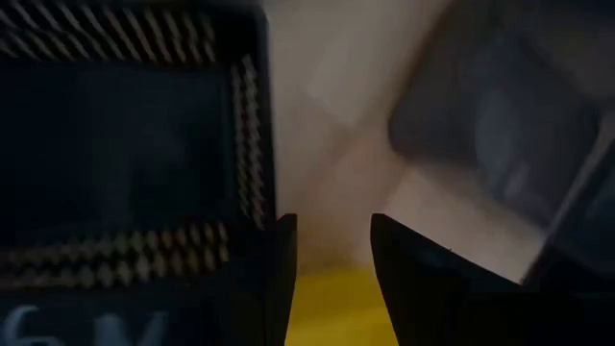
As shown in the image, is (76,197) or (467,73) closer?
(76,197)

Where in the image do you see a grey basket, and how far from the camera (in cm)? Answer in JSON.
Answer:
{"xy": [500, 125], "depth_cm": 23.3}

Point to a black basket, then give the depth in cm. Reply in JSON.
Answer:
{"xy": [126, 144], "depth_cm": 15.6}

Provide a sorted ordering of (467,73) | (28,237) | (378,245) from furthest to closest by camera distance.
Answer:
(467,73)
(28,237)
(378,245)

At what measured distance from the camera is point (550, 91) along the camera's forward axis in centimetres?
24.4

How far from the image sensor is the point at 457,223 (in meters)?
0.233

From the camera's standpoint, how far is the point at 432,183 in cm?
22.1

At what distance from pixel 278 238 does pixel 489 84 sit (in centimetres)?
21.6

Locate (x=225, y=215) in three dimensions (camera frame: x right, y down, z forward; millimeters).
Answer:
(-47, 22, 175)

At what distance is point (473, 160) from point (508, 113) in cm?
4.7

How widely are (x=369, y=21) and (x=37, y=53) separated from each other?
0.562 feet

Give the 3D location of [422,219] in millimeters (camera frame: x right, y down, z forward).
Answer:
(81, 31, 222)

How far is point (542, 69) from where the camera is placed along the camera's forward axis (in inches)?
9.40

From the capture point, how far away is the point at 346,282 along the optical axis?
191mm

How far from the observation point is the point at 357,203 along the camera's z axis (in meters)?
0.205

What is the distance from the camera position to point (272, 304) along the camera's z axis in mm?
67

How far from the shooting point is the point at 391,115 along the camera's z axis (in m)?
0.204

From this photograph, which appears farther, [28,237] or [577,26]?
[577,26]

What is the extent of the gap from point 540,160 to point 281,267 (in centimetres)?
26.5
